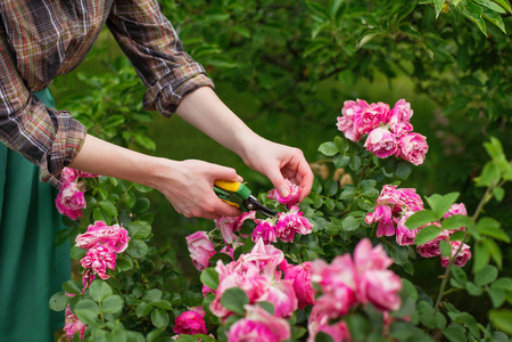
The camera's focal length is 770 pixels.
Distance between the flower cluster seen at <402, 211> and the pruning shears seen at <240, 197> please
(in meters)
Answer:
Roughly 0.26 metres.
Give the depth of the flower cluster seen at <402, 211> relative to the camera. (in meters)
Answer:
The depth is 1.20 metres.
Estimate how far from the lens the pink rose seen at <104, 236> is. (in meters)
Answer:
About 1.23 metres.
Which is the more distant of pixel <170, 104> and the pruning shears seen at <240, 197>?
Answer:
Farther: pixel <170, 104>
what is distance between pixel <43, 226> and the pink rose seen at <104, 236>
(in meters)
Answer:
Estimated: 0.25 metres.
